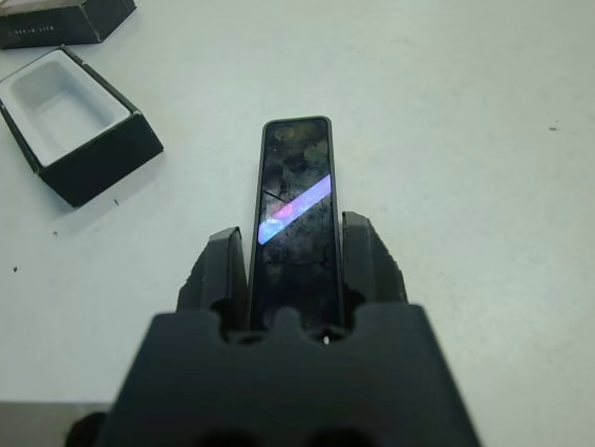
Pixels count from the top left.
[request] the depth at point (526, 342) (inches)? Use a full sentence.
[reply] Point (526, 342) has a depth from the camera of 3.5 in.
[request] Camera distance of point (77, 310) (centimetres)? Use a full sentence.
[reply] Looking through the camera, point (77, 310) is about 11.4 cm away.
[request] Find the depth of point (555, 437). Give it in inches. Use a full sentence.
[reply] The z-distance from the camera to point (555, 437) is 3.0 in.
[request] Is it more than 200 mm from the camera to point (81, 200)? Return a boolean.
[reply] False
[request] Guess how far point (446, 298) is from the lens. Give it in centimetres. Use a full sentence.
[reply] Along the camera's viewing axis, point (446, 298) is 10.0 cm out.
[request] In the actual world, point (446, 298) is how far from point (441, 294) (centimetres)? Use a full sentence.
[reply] As the crow flies, point (446, 298) to point (441, 294) is 0.2 cm.
